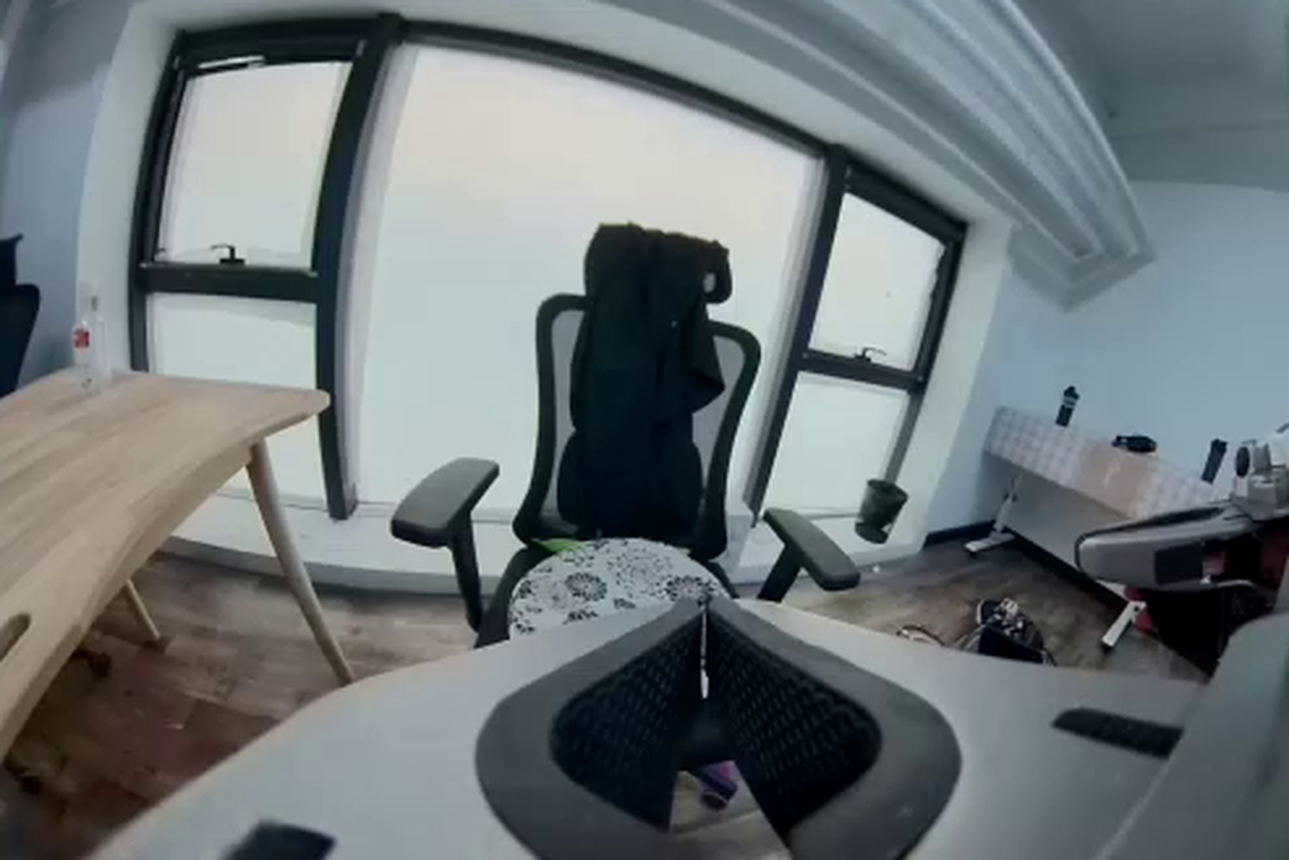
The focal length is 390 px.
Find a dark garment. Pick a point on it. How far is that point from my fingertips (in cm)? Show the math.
Where the fingertips would meet: at (716, 586), depth: about 11.0 cm
Dark garment: at (644, 362), depth: about 85.0 cm
Forward = object depth - fingertip depth = 85.0 - 11.0 = 74.0 cm
Right of the fingertips: about -10.4 cm
Down from the fingertips: about -14.5 cm
Total distance = sqrt(forward^2 + right^2 + down^2) = sqrt(74.0^2 + (-10.4)^2 + (-14.5)^2) = 76.1 cm
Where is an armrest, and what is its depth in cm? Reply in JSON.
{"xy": [814, 552], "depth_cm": 58.3}
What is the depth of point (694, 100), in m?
1.178
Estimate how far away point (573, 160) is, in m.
1.171
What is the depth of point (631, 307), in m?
0.872
